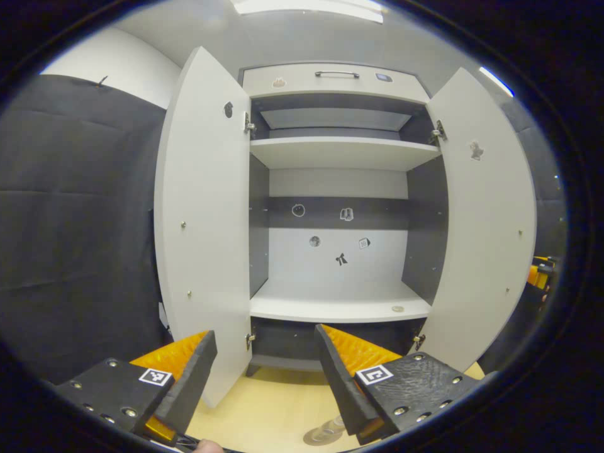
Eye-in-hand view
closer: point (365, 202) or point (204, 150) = point (204, 150)
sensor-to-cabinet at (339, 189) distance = 69.9 cm
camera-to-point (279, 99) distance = 45.6 cm
